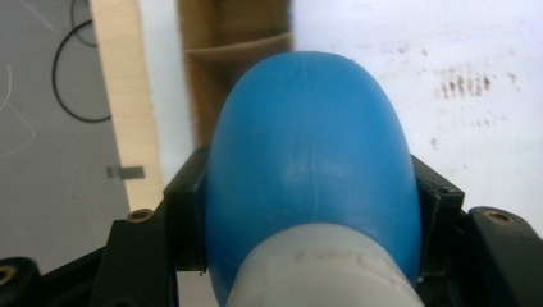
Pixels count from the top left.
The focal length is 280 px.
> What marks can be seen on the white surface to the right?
It has small dark brown smudges and specks on it.
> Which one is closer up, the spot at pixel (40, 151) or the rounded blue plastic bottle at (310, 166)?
The rounded blue plastic bottle at (310, 166)
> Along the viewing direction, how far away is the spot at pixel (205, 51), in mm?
246 millimetres
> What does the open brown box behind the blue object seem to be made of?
Cardboard
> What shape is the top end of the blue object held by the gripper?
Rounded, like a dome
